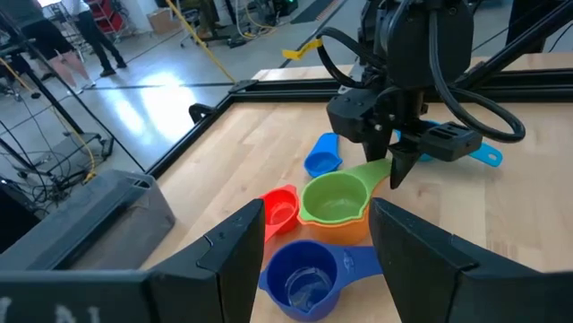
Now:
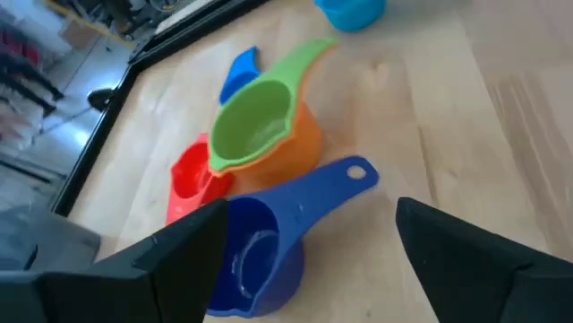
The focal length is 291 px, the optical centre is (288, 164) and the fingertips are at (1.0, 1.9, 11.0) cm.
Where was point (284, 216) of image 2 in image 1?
[342, 267]
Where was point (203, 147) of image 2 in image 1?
[286, 195]
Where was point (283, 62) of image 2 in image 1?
[364, 167]
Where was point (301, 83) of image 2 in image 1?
[374, 189]
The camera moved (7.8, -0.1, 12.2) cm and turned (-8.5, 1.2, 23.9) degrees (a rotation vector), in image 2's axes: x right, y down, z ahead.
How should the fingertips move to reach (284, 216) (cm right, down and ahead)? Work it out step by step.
Match in image 1: (342, 267)
Lens distortion: small
Corrected for the turn = (342, 267) rotated by (8.5, -1.2, -23.9) degrees = (361, 194)
Disparity in x = 361 − 284 = 77 px
Pixels from centre = 361 − 288 = 73 px
Depth = (focal length × move right − pixels from centre × move ahead) / disparity = (291 × 7.8 − 73 × 12.2) / 77 = (2269.8 − 890.6) / 77 = 1379.2 / 77 = 17.9 cm
Right of the camera = (x − centre x) × depth / focal length = (284 − 288) × 17.9 / 291 = -0.2 cm
Down from the camera = (y − centre y) × depth / focal length = (216 − 164) × 17.9 / 291 = 3.2 cm
From the fingertips = (right, down, depth) − fingertips = (-0.2, 3.2, 17.9) − (1.0, 1.9, 11.0) = (-1.2, 1.3, 6.9) cm
Between the fingers? no
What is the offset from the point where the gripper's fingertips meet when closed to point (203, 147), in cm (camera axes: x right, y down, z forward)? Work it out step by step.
Match in image 1: (286, 195)
Lens distortion: small
Corrected for the turn = (286, 195) rotated by (8.5, -1.2, -23.9) degrees = (284, 152)
Disparity in x = 284 − 203 = 81 px
Pixels from centre = 284 − 288 = -4 px
Depth = (focal length × move right − pixels from centre × move ahead) / disparity = (291 × 7.8 − (-4) × 12.2) / 81 = (2269.8 − (-48.8)) / 81 = 2318.6 / 81 = 28.6 cm
Right of the camera = (x − centre x) × depth / focal length = (203 − 288) × 28.6 / 291 = -8.4 cm
Down from the camera = (y − centre y) × depth / focal length = (147 − 164) × 28.6 / 291 = -1.7 cm
From the fingertips = (right, down, depth) − fingertips = (-8.4, -1.7, 28.6) − (1.0, 1.9, 11.0) = (-9.4, -3.6, 17.6) cm
Between the fingers? no
